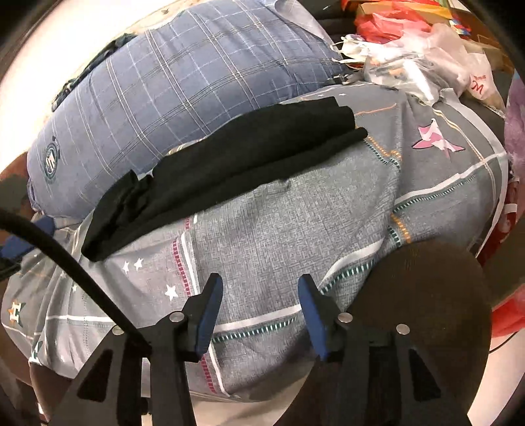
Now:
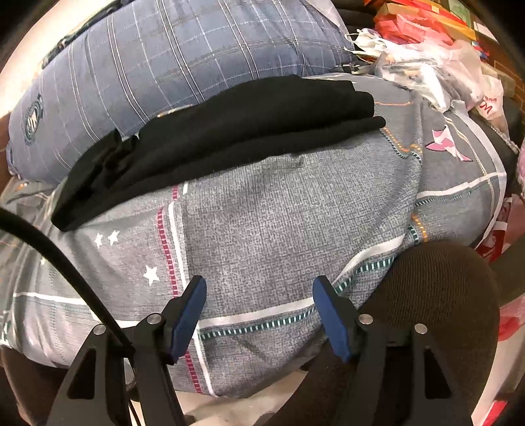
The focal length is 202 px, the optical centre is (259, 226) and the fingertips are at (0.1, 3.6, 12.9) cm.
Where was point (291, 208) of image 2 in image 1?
[281, 228]
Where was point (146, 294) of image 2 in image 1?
[168, 308]
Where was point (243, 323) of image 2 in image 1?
[246, 327]
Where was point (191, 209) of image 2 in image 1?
[199, 236]
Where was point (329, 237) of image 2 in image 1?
[316, 249]
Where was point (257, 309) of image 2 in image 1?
[256, 315]
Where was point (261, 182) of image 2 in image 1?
[255, 208]
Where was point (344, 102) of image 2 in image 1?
[326, 122]
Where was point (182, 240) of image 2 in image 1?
[193, 262]
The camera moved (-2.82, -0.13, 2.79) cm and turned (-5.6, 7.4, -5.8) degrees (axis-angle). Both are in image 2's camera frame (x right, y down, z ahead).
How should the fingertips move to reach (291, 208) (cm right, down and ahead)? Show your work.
Same point in image 1: (281, 228)
Lens distortion: small
Corrected for the turn = (281, 228) rotated by (5.6, -7.4, 5.8) degrees = (256, 209)
Shift in x = 256 - 291 = -35 px
Pixels from centre = 256 - 259 = -3 px
Depth = (focal length * move right - pixels from centre * move ahead) / shift = (202 * (-2.82) - (-3) * 2.79) / (-35) = (-569.64 - (-8.37)) / (-35) = -561.27 / (-35) = 16.0 cm
Right of the camera = (x - centre x) * depth / focal length = (291 - 259) * 16.0 / 202 = 2.5 cm
Down from the camera = (y - centre y) * depth / focal length = (208 - 226) * 16.0 / 202 = -1.4 cm
From the fingertips = (right, down, depth) - fingertips = (2.5, -1.4, 16.0) - (0.1, 3.6, 12.9) = (2.4, -5.0, 3.1) cm
Between the fingers? no
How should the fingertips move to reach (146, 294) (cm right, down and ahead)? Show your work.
Same point in image 1: (168, 308)
Lens distortion: too large to triangulate
Depth by eye ≈ 14.3 cm
Right of the camera ≈ -9.4 cm
Down from the camera ≈ 5.7 cm
From the fingertips = (right, down, depth) - fingertips = (-9.4, 5.7, 14.3) - (0.1, 3.6, 12.9) = (-9.5, 2.1, 1.4) cm
Between the fingers? no
